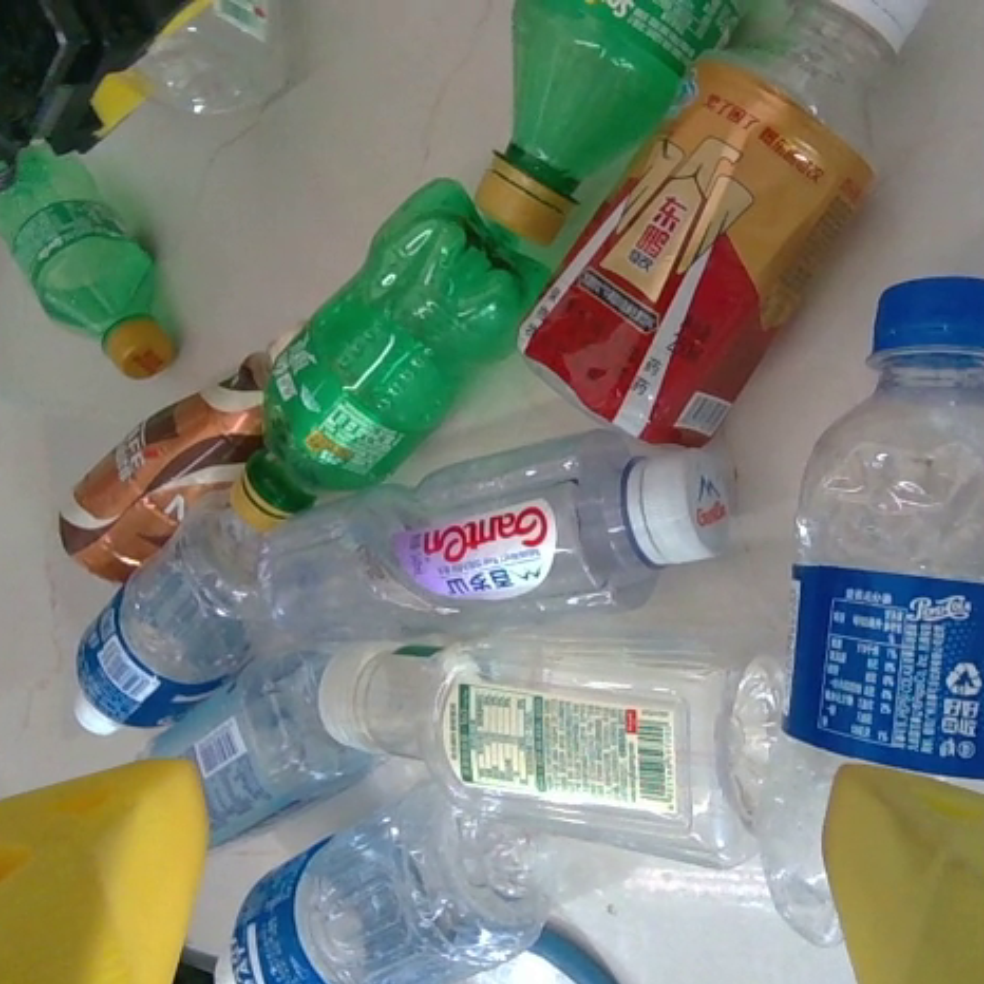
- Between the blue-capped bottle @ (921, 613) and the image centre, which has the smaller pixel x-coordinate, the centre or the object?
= the centre
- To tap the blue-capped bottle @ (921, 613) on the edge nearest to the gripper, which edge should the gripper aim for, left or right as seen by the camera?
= left
